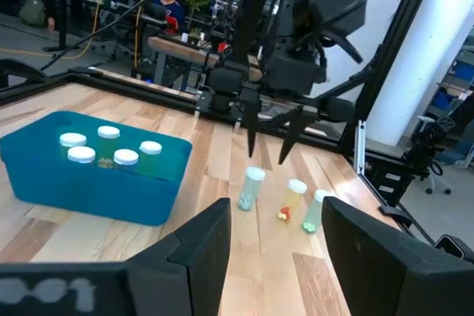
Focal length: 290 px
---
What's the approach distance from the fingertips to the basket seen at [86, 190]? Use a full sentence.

Looking down the gripper's axis, the fingertips are behind the basket seen at [86, 190] by 17.9 cm.

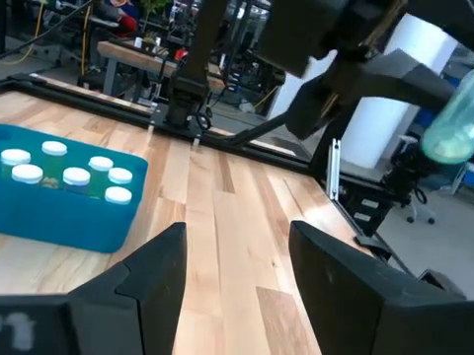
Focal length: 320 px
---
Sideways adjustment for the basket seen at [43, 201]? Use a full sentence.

Measured left/right from the fingertips, the basket seen at [43, 201] sits 17.1 cm to the left.

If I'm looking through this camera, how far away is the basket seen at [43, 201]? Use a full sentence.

The estimated depth of the basket seen at [43, 201] from the camera is 30.0 cm.

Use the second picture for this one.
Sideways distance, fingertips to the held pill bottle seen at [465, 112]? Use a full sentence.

Measured left/right from the fingertips, the held pill bottle seen at [465, 112] sits 14.1 cm to the right.

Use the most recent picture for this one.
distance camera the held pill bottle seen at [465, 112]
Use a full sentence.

The held pill bottle seen at [465, 112] is at a depth of 19.0 cm.

